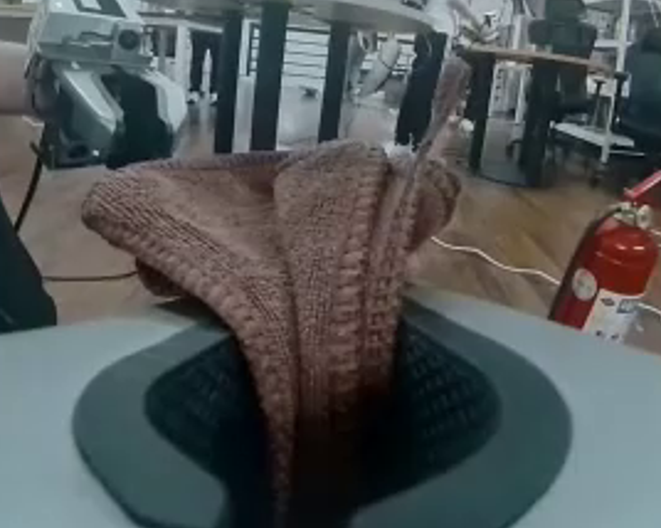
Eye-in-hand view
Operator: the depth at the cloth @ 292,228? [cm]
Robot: 9.6 cm
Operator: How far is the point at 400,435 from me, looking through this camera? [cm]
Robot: 10.4 cm
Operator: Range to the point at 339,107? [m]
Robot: 1.172 m
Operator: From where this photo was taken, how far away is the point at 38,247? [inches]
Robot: 34.5 in
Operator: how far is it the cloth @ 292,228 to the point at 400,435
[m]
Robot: 0.062 m
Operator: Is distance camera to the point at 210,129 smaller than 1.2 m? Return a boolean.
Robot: false
